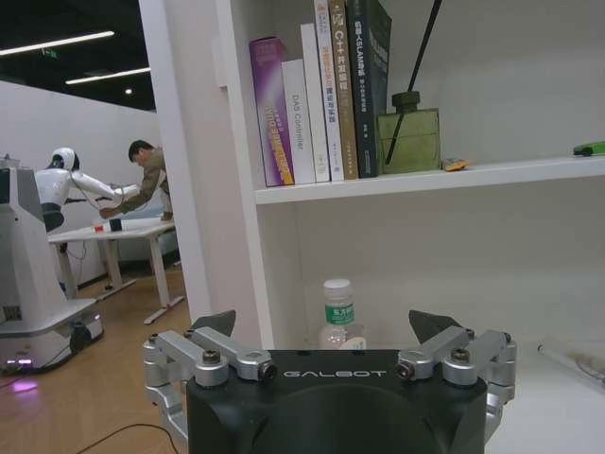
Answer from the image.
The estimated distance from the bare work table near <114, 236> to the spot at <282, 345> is 283.9 cm.
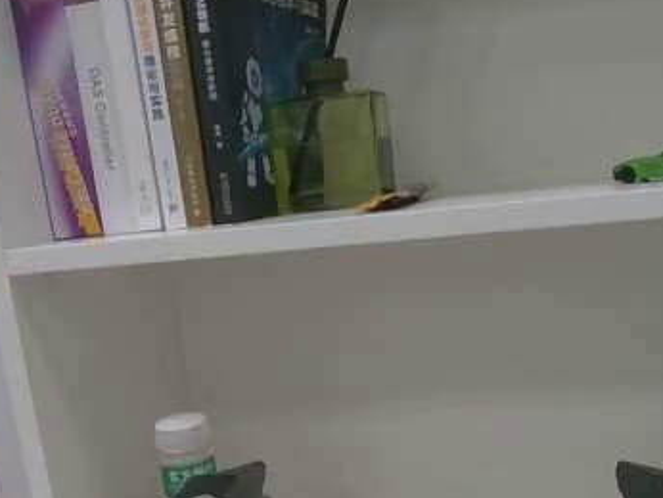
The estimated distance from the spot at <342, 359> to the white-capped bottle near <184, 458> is 23.0 cm.
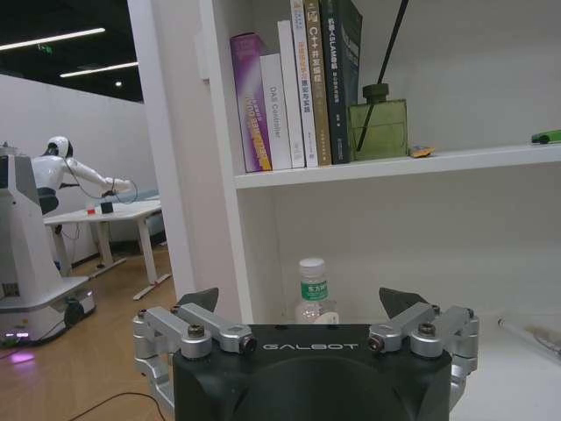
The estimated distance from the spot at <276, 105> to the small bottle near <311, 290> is 28.3 cm.
